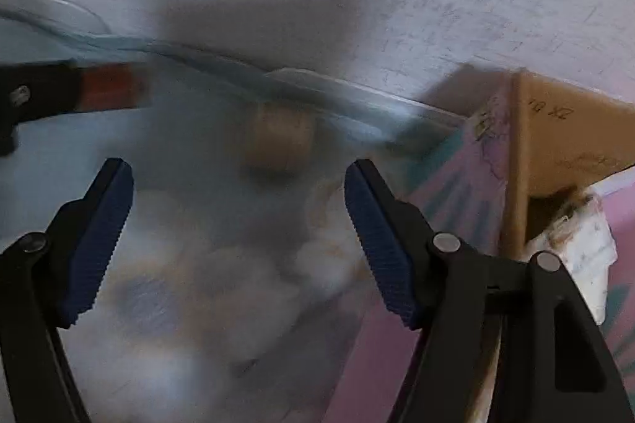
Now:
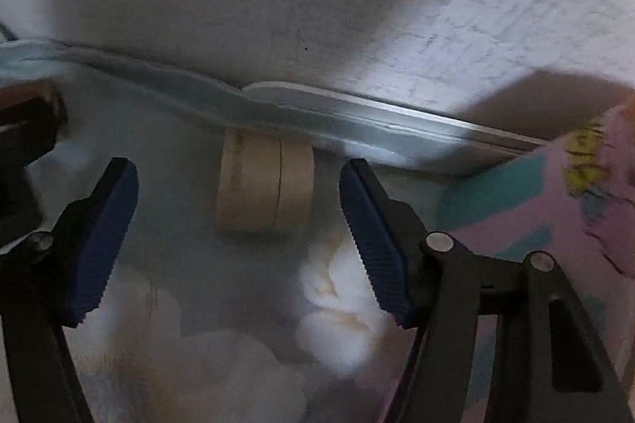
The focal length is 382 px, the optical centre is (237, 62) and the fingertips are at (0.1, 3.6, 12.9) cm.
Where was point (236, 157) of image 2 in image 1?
[262, 123]
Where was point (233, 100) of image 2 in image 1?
[264, 80]
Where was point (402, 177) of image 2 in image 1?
[381, 151]
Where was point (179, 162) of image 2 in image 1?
[222, 125]
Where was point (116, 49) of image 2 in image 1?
[187, 44]
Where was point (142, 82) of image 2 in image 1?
[202, 68]
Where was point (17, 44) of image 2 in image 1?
[110, 37]
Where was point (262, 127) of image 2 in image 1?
[282, 102]
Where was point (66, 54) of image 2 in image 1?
[150, 46]
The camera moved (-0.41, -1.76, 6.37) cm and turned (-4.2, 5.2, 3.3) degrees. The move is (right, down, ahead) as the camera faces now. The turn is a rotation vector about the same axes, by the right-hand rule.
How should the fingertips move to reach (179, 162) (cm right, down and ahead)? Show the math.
In image 1: (222, 125)
Lens distortion: small
Corrected for the turn = (222, 125) rotated by (4.2, -5.2, -3.3) degrees = (190, 99)
Shift in y = 99 - 162 = -63 px
Pixels from centre = 99 - 62 = 37 px
Depth = (focal length * move down - pixels from centre * move ahead) / shift = (382 * (-1.76) - 37 * 6.37) / (-63) = (-672.32 - 235.69) / (-63) = -908.01 / (-63) = 14.4 cm
Right of the camera ~ -2.3 cm
Down from the camera ~ 3.9 cm
Offset = (right, down, depth) - fingertips = (-2.3, 3.9, 14.4) - (0.1, 3.6, 12.9) = (-2.4, 0.3, 1.5) cm
Between the fingers? maybe
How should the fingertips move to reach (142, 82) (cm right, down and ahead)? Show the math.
In image 1: (202, 68)
Lens distortion: small
Corrected for the turn = (202, 68) rotated by (4.2, -5.2, -3.3) degrees = (166, 43)
Shift in y = 43 - 82 = -39 px
Pixels from centre = 43 - 62 = -19 px
Depth = (focal length * move down - pixels from centre * move ahead) / shift = (382 * (-1.76) - (-19) * 6.37) / (-39) = (-672.32 - (-121.03)) / (-39) = -551.29 / (-39) = 14.1 cm
Right of the camera = (x - centre x) * depth / focal length = (142 - 237) * 14.1 / 382 = -3.5 cm
Down from the camera = (y - centre y) * depth / focal length = (82 - 62) * 14.1 / 382 = 0.7 cm
Offset = (right, down, depth) - fingertips = (-3.5, 0.7, 14.1) - (0.1, 3.6, 12.9) = (-3.6, -2.9, 1.2) cm
Between the fingers? no
